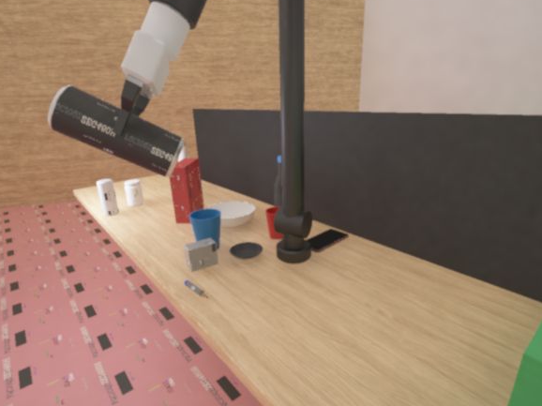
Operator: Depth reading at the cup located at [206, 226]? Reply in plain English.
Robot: The image puts the cup located at [206, 226] at a depth of 859 millimetres.
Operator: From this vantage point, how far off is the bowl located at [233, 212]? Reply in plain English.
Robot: The distance between the lens and the bowl located at [233, 212] is 1160 millimetres.
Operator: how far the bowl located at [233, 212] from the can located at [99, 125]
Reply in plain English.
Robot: The actual distance between the bowl located at [233, 212] and the can located at [99, 125] is close to 829 millimetres.
